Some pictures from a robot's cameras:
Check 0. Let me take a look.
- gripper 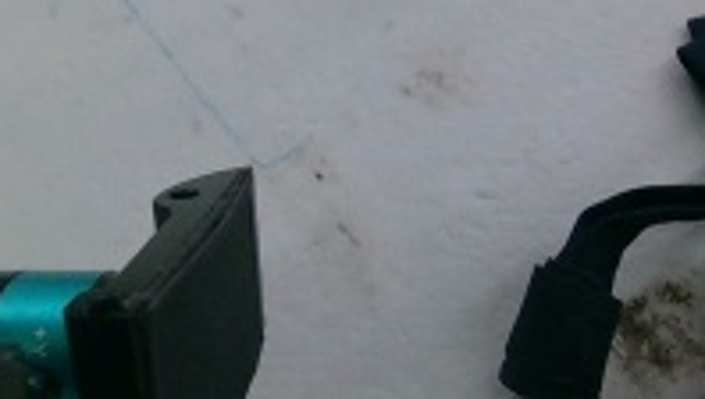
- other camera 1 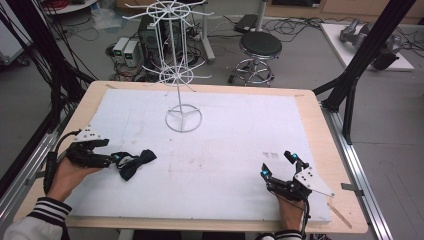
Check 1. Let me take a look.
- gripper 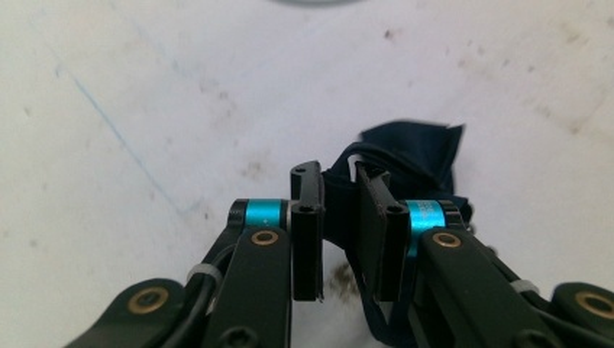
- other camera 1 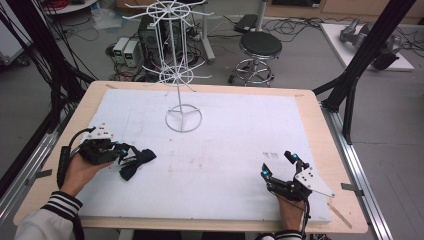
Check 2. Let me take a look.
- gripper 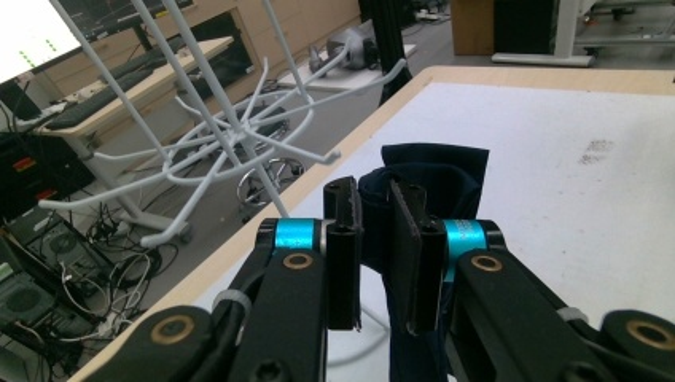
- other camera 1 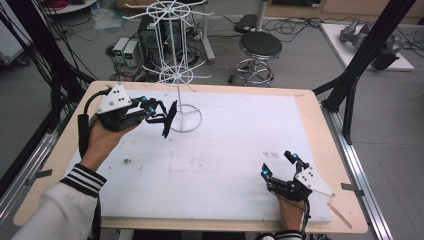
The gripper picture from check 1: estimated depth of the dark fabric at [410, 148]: 15cm
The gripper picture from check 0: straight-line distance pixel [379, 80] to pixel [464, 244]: 5cm
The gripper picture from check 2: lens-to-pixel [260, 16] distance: 261cm
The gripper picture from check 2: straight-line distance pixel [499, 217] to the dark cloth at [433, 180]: 26cm
